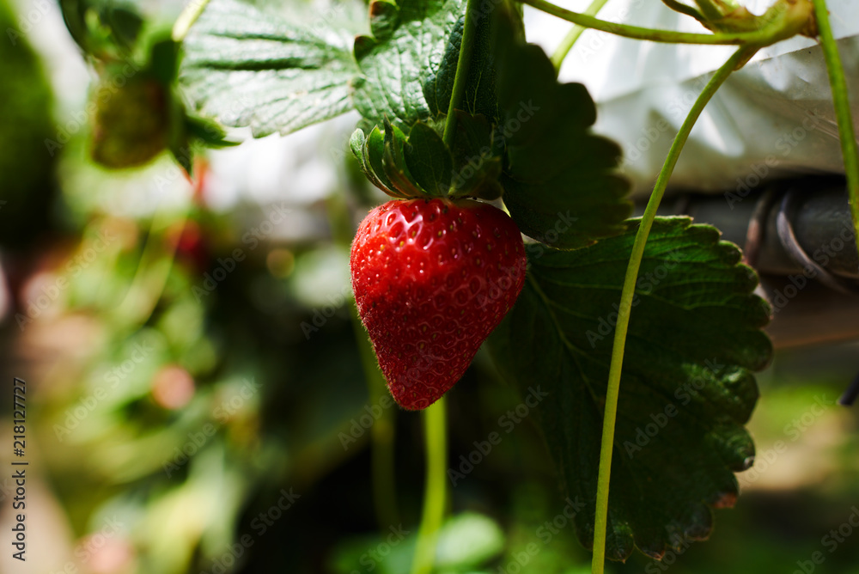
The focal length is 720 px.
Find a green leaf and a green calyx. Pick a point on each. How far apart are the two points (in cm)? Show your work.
Green leaf: at (654, 382), depth ~ 16.7 cm
Green calyx: at (432, 158), depth ~ 13.0 cm
Difference across the image ~ 6.9 cm
Depth difference = 16.7 - 13.0 = 3.7 cm
Distance = sqrt(difference across the image**2 + depth difference**2) = sqrt(6.9**2 + 3.7**2) = 7.8 cm
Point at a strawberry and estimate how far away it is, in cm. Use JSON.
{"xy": [434, 288], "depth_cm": 13.6}
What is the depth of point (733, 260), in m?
0.161
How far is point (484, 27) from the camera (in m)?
0.130
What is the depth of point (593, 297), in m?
0.169
